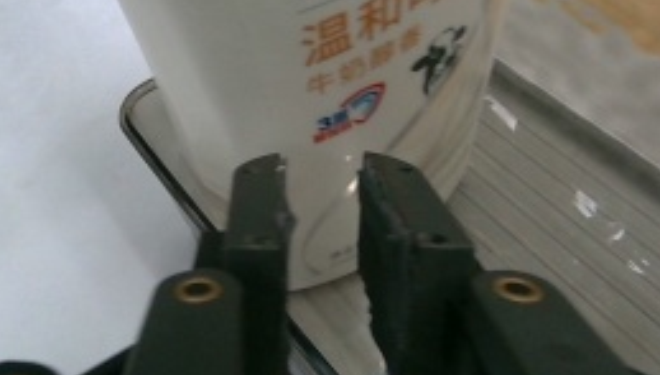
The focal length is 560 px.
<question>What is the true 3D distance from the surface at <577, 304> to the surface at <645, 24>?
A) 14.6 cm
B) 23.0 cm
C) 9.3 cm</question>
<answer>C) 9.3 cm</answer>
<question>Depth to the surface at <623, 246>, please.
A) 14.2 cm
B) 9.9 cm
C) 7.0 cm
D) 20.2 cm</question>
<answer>D) 20.2 cm</answer>
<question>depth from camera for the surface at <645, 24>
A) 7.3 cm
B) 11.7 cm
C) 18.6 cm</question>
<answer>C) 18.6 cm</answer>
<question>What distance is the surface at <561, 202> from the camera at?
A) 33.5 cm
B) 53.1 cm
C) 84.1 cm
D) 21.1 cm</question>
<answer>D) 21.1 cm</answer>
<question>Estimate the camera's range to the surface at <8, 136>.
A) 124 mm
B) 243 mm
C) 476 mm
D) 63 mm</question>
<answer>B) 243 mm</answer>
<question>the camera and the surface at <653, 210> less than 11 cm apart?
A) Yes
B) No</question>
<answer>B) No</answer>
